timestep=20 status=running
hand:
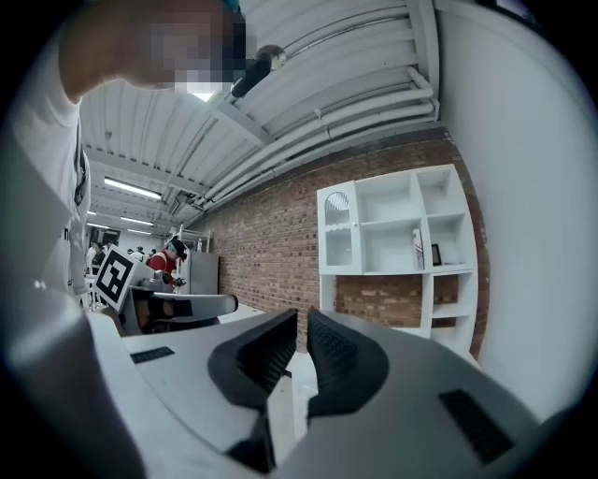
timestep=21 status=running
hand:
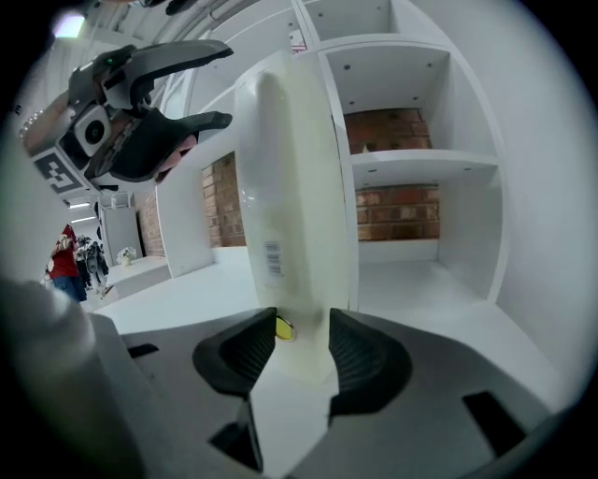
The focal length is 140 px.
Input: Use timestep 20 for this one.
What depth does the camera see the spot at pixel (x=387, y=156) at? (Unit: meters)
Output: around 1.08 meters
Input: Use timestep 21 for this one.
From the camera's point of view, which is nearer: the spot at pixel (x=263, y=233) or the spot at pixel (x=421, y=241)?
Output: the spot at pixel (x=263, y=233)
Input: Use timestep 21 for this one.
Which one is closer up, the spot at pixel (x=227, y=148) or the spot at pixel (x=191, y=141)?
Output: the spot at pixel (x=191, y=141)
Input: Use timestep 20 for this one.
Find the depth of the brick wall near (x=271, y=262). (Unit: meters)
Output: around 1.64 meters
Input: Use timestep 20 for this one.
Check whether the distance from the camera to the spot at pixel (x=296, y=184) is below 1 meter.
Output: no
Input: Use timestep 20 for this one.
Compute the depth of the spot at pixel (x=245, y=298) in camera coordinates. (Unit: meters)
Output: around 1.81 meters
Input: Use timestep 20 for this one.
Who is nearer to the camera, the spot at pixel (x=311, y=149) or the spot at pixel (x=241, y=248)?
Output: the spot at pixel (x=311, y=149)
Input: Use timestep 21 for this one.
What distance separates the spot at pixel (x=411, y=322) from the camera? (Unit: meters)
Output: around 0.16 meters
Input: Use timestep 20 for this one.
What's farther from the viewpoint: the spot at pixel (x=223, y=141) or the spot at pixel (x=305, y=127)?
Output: the spot at pixel (x=223, y=141)
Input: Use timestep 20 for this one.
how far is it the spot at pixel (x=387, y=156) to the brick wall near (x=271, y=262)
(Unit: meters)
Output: around 1.65 meters
